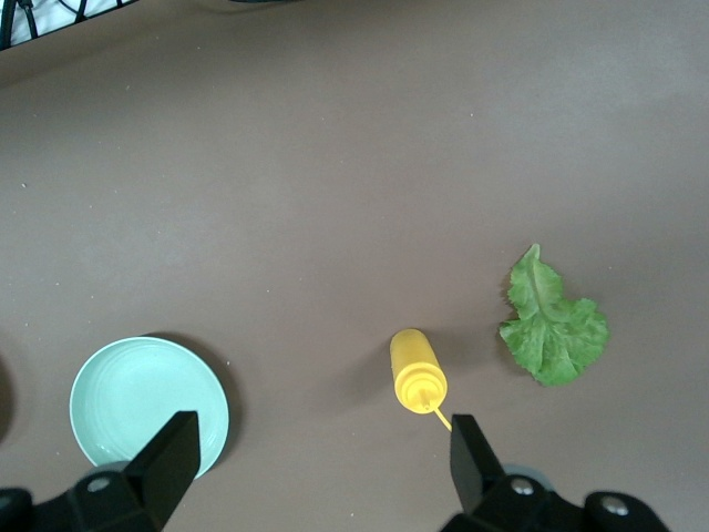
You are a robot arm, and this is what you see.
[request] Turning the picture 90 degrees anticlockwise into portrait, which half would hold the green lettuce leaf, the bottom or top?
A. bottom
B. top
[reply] B.
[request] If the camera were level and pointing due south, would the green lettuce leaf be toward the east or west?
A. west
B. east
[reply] A.
